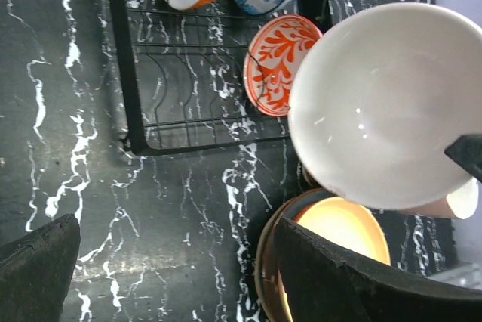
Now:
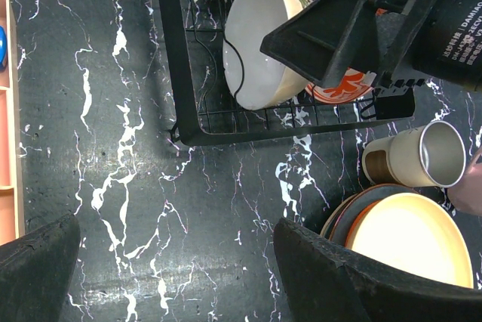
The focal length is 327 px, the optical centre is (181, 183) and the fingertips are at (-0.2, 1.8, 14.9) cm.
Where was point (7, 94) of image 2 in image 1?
out of view
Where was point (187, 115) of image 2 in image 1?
[135, 130]
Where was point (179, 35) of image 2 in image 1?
[129, 53]
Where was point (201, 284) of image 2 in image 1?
[152, 283]
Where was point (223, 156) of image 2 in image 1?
[173, 164]
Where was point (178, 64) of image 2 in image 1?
[128, 80]
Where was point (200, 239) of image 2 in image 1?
[151, 241]
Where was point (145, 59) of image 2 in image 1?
[99, 71]
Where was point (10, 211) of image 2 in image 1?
out of view
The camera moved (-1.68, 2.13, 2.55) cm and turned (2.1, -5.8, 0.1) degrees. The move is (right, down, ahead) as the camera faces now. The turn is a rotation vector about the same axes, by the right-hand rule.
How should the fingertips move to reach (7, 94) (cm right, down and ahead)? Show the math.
Match in image 1: out of view, so can't triangulate
Estimated depth ≈ 25.9 cm
Right of the camera ≈ -13.9 cm
Down from the camera ≈ -7.2 cm
Offset = (right, down, depth) - fingertips = (-13.9, -7.2, 25.9) - (-0.2, 1.8, 14.9) = (-13.7, -9.0, 11.0) cm
Between the fingers? no
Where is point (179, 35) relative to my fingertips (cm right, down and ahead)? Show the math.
Match in image 1: (129, 53)
Lens distortion: small
Without the rotation = (129, 53) rotated by (-2.1, 5.8, -0.1) degrees = (163, 68)
Parallax in y = 68 - 35 = 33 px
Pixels from centre = 68 - 183 = -115 px
Depth = (focal length · move down - pixels from centre · move ahead) / parallax = (327 · 2.13 - (-115) · 2.55) / 33 = (696.51 - (-293.25)) / 33 = 989.76 / 33 = 30.0 cm
Right of the camera = (x - centre x) · depth / focal length = (179 - 181) · 30.0 / 327 = -0.2 cm
Down from the camera = (y - centre y) · depth / focal length = (35 - 183) · 30.0 / 327 = -13.6 cm
Offset = (right, down, depth) - fingertips = (-0.2, -13.6, 30.0) - (-0.2, 1.8, 14.9) = (0.0, -15.4, 15.1) cm
Between the fingers? no
